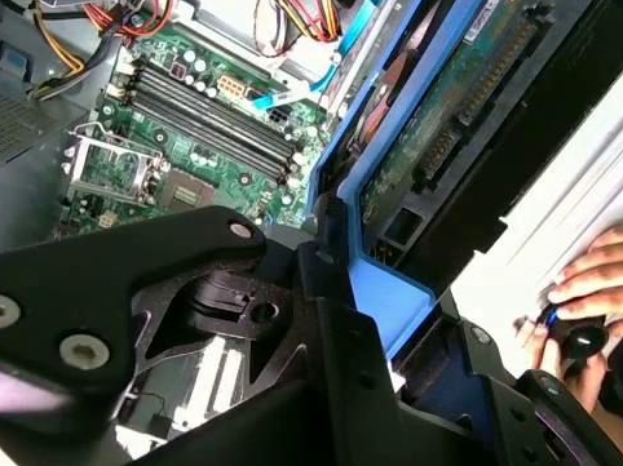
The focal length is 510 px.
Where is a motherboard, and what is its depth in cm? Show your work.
Location: (176, 138)
Edge pixels: (72, 132), (324, 122)
Size in the image = √((324 - 72)² + (132 - 122)²) = 252 px
Actual size ≈ 19.3 cm
Depth = focal length · actual size / size in the image = 510 · 19.3 / 252 = 39.1 cm
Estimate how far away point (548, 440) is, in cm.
11.4
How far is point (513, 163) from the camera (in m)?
0.12
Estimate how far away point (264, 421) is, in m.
0.08
